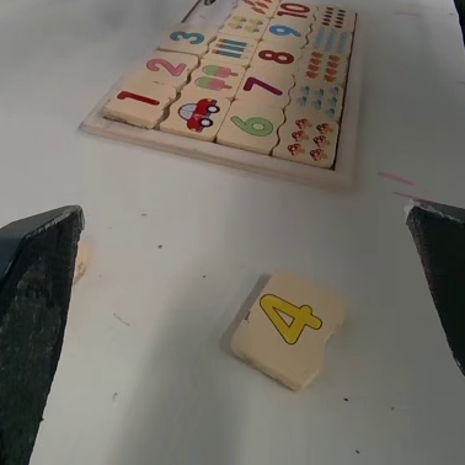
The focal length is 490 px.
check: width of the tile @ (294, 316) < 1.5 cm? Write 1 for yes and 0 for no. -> 0
